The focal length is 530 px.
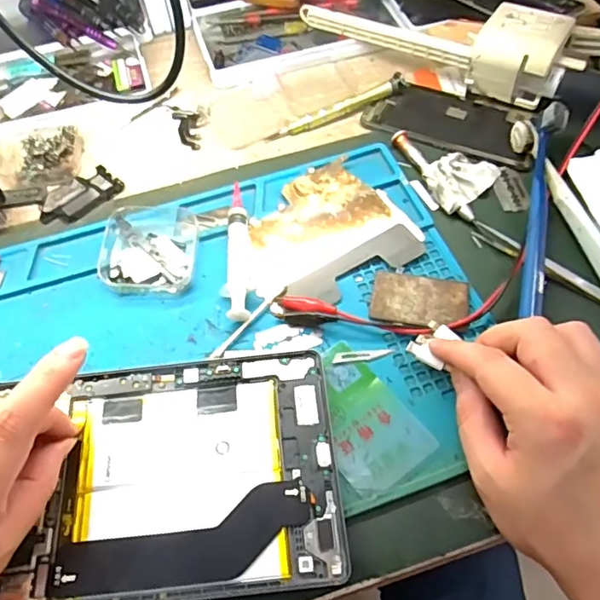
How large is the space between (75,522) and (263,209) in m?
0.236

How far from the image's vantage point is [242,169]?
0.419 m

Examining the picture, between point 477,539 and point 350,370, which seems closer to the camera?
point 477,539

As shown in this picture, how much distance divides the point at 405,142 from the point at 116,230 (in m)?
0.224

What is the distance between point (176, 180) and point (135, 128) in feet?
0.254

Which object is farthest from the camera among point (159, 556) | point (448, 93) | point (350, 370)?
point (448, 93)

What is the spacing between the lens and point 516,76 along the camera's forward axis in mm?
417

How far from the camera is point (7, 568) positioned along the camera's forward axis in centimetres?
26.0

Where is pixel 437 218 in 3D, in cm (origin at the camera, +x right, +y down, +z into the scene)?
(9.9, -5.9, 38.8)

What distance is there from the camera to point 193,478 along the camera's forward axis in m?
0.284

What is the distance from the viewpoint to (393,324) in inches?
13.24

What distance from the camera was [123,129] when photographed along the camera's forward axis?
1.488ft

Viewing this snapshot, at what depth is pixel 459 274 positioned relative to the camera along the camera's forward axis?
0.354 m

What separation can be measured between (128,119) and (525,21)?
1.075ft

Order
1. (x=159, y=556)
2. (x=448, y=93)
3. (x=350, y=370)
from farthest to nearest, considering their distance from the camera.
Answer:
(x=448, y=93) → (x=350, y=370) → (x=159, y=556)

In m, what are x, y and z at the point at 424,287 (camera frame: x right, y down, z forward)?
(0.081, -0.008, 0.349)

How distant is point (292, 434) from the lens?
0.294m

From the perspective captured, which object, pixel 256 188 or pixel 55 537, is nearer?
pixel 55 537

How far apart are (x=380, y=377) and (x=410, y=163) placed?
0.184 meters

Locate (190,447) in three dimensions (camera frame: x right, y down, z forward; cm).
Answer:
(-6.1, 8.3, 29.4)

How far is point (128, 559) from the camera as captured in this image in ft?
0.862

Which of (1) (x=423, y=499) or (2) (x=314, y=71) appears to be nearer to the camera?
(1) (x=423, y=499)

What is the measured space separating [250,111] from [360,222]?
0.508 feet
